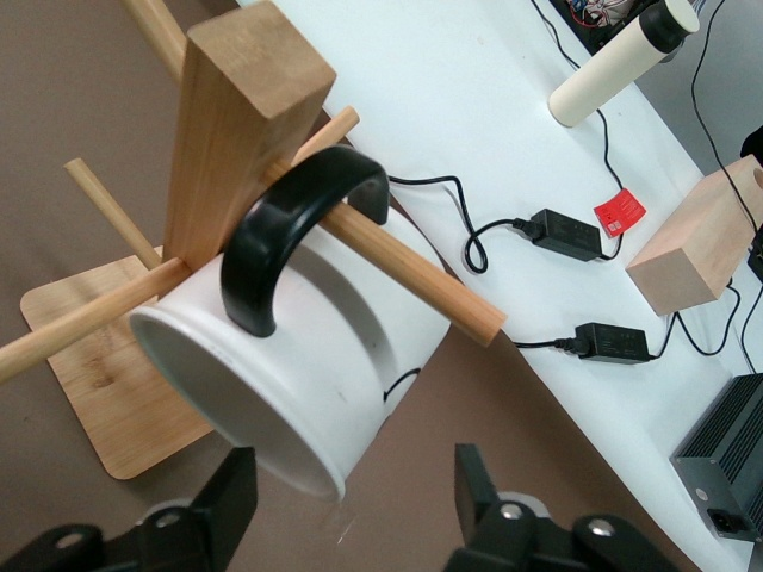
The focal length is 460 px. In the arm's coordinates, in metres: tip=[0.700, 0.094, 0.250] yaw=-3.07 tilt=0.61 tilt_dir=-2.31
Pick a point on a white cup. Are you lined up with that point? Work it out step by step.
White cup: at (298, 393)
Spot straight below the gripper: (356, 465)
Error right in the picture ≈ -0.032 m
Error up in the picture ≈ 0.020 m
Picture right, in the arm's axes = (cos(yaw), sin(yaw)) = (cos(-3.07), sin(-3.07)) = (-0.997, -0.072)
Picture up, in the arm's axes = (-sin(yaw), cos(yaw)) = (0.072, -0.997)
Move = error right * picture right + error up * picture up = -0.032 * (-0.997, -0.072) + 0.020 * (0.072, -0.997) = (0.033, -0.018) m
Goal = tip + move = (0.700, 0.094) + (0.033, -0.018) = (0.733, 0.076) m
Distance to move = sqrt(0.033^2 + (-0.018)^2) = 0.038 m
Lined up (within 0.02 m)? 0.038 >= 0.02, so no
